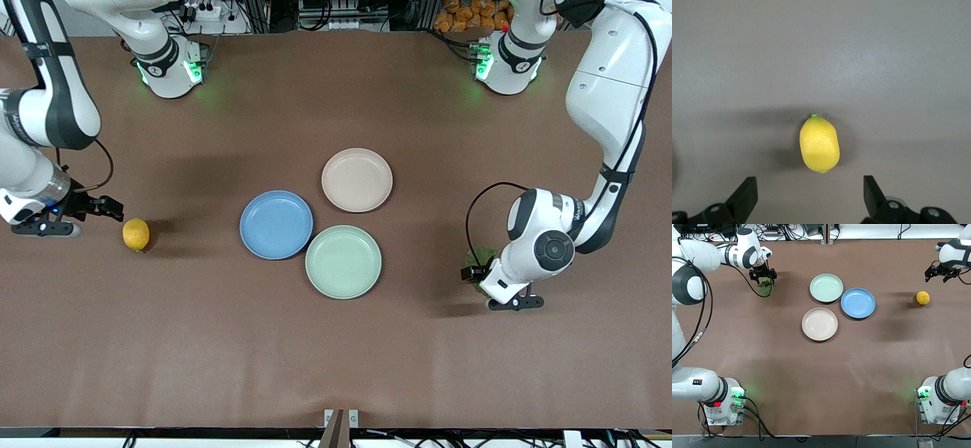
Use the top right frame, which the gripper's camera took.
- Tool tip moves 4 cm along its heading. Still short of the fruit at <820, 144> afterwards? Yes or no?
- Yes.
